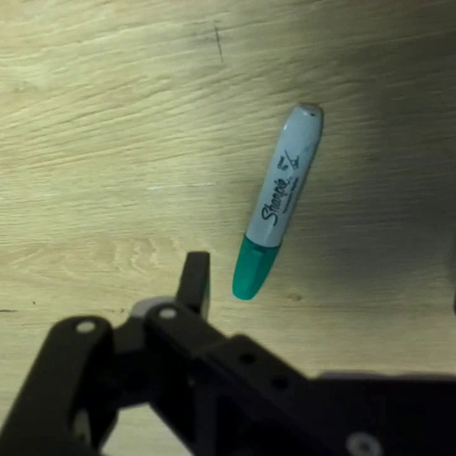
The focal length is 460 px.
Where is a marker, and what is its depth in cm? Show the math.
Location: (299, 137)
Edge pixels: (259, 195), (293, 208)
Size in pixels = sqrt((293 - 259)^2 + (208 - 195)^2) = 36 px
Physical size ≈ 2.0 cm
Depth = focal length * physical size / size in pixels = 460 * 2.0 / 36 = 25.6 cm
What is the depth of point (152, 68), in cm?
23.3
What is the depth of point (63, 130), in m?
0.262
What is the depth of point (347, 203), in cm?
26.5
